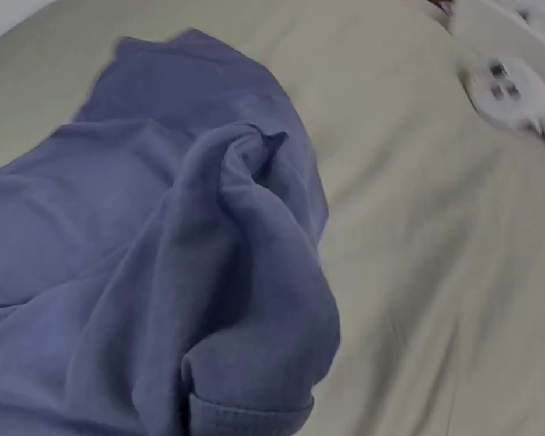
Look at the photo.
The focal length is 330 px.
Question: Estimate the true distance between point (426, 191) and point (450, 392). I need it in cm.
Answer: 12.7 centimetres

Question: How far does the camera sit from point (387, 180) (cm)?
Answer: 22.4 centimetres

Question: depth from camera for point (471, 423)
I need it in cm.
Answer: 14.8 centimetres

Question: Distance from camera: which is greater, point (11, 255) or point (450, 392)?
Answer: Point (11, 255)

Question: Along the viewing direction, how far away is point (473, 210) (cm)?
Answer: 20.7 centimetres

